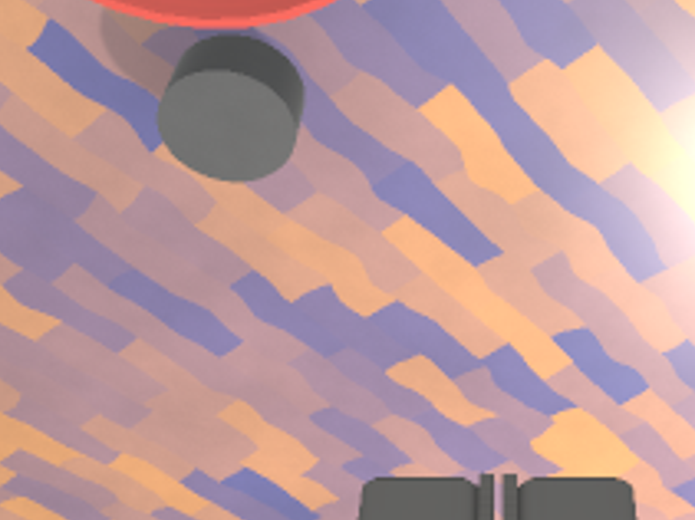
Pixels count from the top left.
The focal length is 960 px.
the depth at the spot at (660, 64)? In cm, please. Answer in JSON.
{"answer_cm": 31.9}

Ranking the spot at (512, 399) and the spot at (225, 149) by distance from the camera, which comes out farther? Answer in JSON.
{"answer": "spot at (512, 399)"}

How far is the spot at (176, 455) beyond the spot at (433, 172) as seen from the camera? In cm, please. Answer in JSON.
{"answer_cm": 13.0}

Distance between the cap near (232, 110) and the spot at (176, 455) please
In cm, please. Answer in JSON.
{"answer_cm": 22.5}

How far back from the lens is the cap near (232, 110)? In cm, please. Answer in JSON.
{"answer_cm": 32.3}

